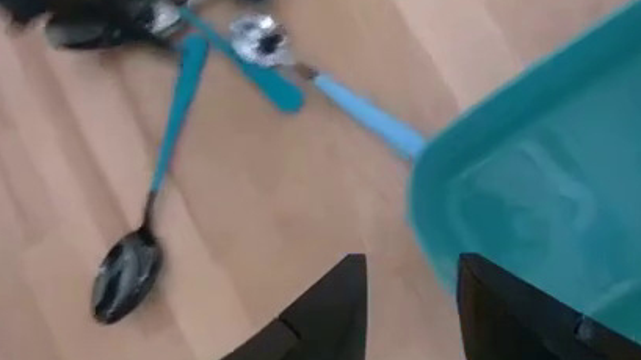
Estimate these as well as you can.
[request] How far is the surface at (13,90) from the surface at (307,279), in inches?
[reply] 10.5 inches
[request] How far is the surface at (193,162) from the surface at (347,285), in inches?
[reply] 11.3 inches
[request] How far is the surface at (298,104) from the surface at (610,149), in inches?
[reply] 7.7 inches
